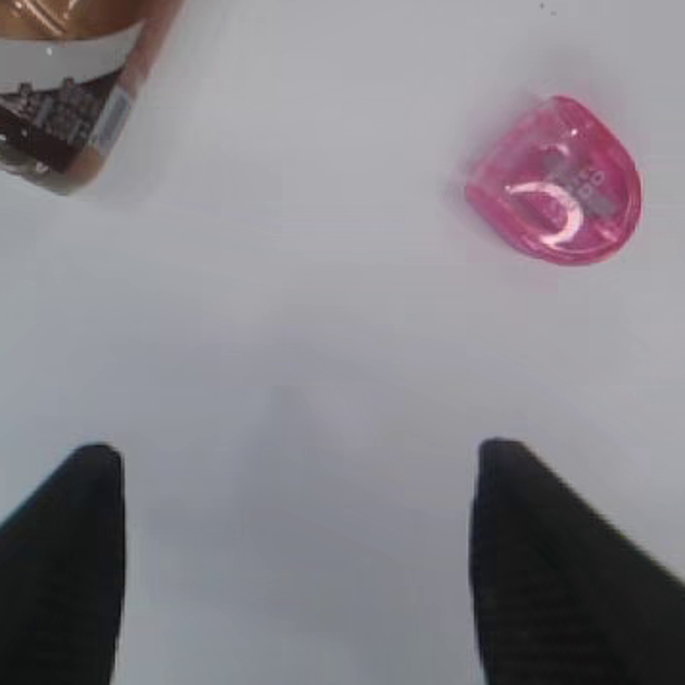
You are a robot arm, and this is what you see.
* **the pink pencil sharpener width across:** 4.2 centimetres.
